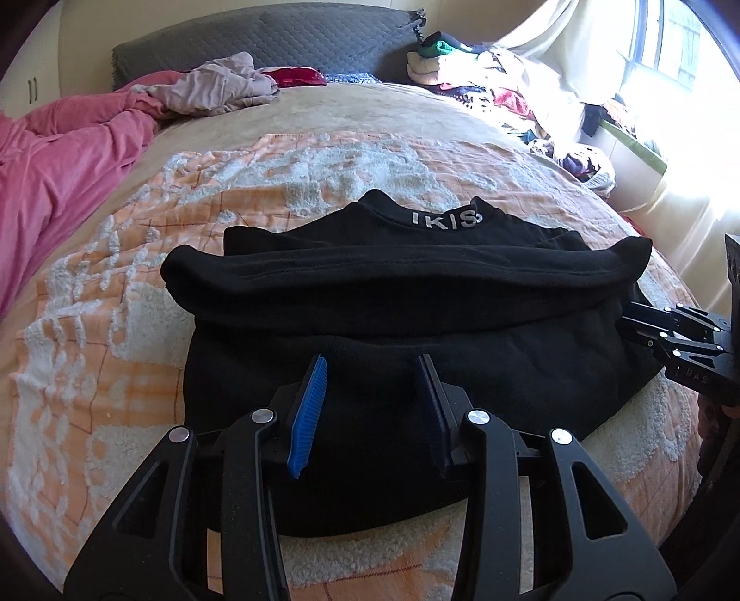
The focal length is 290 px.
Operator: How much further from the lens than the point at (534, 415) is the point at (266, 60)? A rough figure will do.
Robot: approx. 111 centimetres
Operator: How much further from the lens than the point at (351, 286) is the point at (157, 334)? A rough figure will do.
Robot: approx. 2 centimetres
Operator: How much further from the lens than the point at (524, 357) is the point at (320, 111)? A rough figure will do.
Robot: approx. 53 centimetres
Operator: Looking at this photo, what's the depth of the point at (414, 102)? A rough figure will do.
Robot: approx. 92 centimetres
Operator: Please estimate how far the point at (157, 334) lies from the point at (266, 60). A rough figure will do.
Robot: approx. 189 centimetres
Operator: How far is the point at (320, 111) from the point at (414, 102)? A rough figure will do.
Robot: approx. 46 centimetres
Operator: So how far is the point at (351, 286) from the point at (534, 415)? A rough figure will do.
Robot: approx. 12 centimetres
